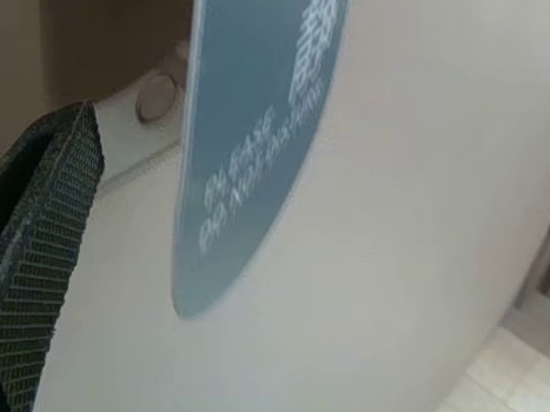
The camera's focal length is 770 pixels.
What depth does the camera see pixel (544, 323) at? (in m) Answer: 1.268
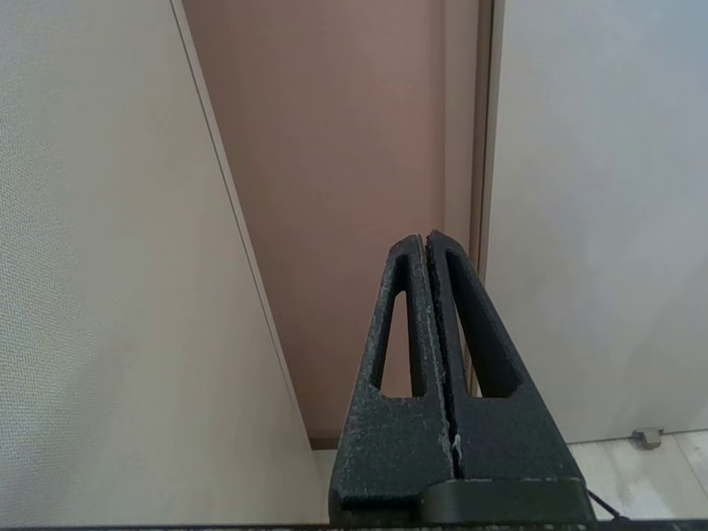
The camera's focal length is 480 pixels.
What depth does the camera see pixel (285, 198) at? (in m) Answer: 0.636
